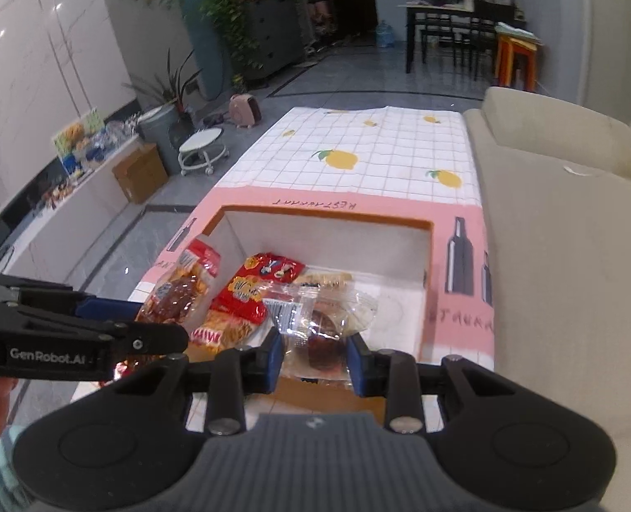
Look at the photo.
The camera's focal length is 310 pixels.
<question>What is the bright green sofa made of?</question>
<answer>The sofa is beige, not green.</answer>
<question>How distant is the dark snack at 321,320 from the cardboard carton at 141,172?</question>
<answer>My estimate is 5.7 ft.</answer>
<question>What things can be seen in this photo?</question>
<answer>A gripper, packaged snacks, an open box, a patterned tablecloth, a beige sofa, a stool, potted plants and a dining table with chairs are in view.</answer>
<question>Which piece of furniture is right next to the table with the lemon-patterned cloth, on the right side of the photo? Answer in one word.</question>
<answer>Sofa</answer>
